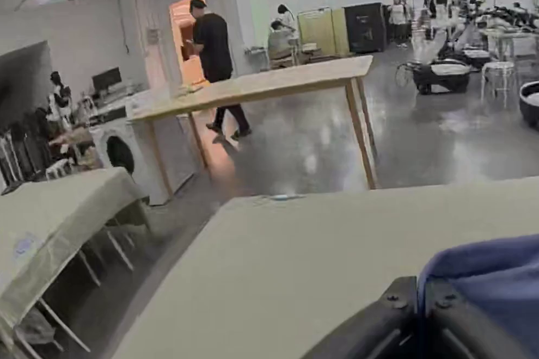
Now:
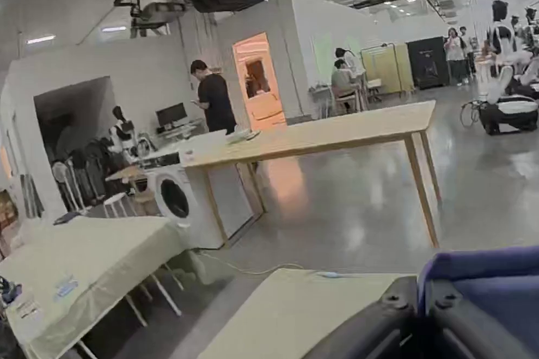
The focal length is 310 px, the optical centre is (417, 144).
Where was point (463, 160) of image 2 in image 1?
[396, 116]
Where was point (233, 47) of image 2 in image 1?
[170, 8]
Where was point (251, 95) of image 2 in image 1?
[185, 59]
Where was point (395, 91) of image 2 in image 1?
[330, 54]
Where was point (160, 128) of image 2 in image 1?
[96, 94]
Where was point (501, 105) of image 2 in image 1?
[434, 67]
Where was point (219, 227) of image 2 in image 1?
[164, 182]
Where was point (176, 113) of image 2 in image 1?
[111, 78]
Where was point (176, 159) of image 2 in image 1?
[122, 113]
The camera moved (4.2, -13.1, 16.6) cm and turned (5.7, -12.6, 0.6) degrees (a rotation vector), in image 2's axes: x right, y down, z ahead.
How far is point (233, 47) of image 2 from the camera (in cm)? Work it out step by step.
Match in image 1: (170, 8)
Lens distortion: too large to triangulate
Estimated depth ≈ 641.1 cm
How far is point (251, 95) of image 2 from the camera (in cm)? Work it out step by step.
Match in image 1: (185, 59)
Lens distortion: too large to triangulate
Estimated depth ≈ 684.6 cm
